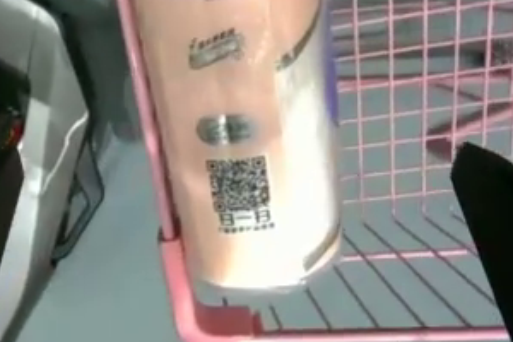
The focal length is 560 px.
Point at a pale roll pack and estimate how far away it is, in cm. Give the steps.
Pixel: (236, 79)
Edge pixels: (149, 85), (325, 73)
Size in the image = √((325 - 149)² + (85 - 73)²) = 176 px
Actual size ≈ 7.9 cm
Distance = focal length × actual size / size in the image = 560 × 7.9 / 176 = 25.1 cm
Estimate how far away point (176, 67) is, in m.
0.240
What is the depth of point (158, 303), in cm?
113.5
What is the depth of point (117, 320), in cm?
115.8
